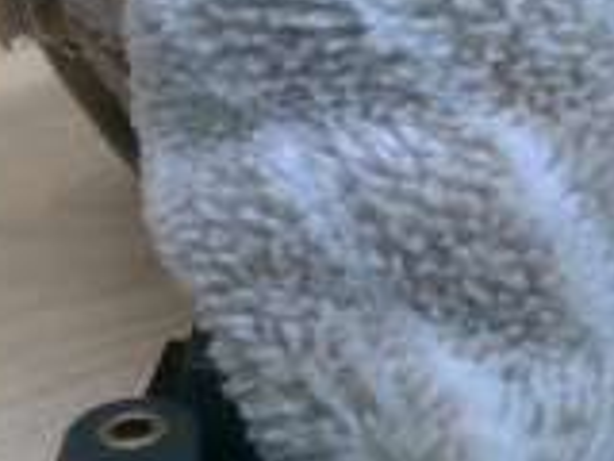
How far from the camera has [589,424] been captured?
7.0 centimetres

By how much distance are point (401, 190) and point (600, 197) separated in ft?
0.057

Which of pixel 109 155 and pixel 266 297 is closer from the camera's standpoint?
pixel 266 297

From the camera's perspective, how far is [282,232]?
7.1 centimetres

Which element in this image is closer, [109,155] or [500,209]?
[500,209]

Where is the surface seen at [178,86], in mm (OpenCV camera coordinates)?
(-11, -12, 72)

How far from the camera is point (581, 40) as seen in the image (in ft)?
0.225

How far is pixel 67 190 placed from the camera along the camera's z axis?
0.511ft

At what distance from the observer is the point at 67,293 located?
14.4 cm

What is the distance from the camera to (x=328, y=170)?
70 millimetres

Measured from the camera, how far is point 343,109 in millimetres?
70

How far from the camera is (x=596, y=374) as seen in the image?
0.071m

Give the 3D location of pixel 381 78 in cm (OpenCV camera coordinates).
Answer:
(0.6, -1.2, 6.9)

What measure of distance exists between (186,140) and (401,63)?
0.020 meters

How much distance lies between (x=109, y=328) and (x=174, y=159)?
0.074m

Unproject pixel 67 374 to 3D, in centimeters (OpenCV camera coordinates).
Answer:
(-3.9, 2.3, 13.6)

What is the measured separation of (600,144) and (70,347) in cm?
9.8

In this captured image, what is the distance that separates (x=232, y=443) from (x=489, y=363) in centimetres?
2.5

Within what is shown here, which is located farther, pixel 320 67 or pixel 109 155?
pixel 109 155

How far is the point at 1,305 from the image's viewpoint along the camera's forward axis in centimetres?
14.2

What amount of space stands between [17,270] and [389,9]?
9.9 cm
